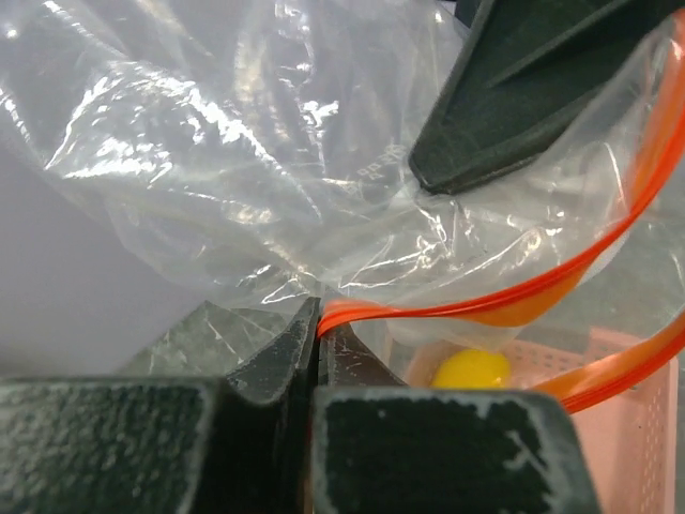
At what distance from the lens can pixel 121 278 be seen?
0.598 meters

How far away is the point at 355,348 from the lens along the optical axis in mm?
106

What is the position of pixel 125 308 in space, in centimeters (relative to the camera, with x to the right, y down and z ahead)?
(-32.1, 7.3, 62.0)

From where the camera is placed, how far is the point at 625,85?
108 millimetres

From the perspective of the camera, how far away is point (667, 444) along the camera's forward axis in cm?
30.4

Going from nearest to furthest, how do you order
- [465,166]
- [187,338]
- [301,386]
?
[301,386]
[465,166]
[187,338]

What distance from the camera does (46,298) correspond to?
1.785 feet

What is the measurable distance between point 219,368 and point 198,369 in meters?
0.035

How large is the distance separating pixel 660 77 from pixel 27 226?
60.6 centimetres

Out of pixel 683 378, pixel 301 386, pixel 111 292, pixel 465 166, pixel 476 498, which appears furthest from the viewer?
pixel 111 292

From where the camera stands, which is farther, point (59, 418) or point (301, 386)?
point (301, 386)

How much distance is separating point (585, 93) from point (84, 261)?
0.609 m

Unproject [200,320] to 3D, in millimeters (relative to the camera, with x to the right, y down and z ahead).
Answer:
(-225, 97, 668)

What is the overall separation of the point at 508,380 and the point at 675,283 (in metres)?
0.245

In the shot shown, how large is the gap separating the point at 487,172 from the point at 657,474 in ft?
1.158

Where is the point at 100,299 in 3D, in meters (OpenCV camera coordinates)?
(-0.342, 0.056, 0.589)

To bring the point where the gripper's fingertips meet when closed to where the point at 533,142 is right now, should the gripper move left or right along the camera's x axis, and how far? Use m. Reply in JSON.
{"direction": "right", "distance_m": 0.049}

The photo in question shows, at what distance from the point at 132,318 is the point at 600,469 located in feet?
2.020

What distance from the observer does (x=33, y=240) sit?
0.510 metres

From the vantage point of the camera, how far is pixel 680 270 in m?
0.494

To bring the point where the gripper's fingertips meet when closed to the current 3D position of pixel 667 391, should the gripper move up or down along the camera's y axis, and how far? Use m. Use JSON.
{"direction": "down", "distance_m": 0.086}

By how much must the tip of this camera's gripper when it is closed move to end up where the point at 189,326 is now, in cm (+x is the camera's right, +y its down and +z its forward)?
(-24.3, 8.7, 51.7)

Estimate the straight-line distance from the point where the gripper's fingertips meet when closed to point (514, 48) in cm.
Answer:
9.8

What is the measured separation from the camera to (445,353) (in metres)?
0.445

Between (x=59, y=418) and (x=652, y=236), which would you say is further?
(x=652, y=236)

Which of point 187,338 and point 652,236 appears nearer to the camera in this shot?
point 652,236

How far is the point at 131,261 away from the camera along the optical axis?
0.598m
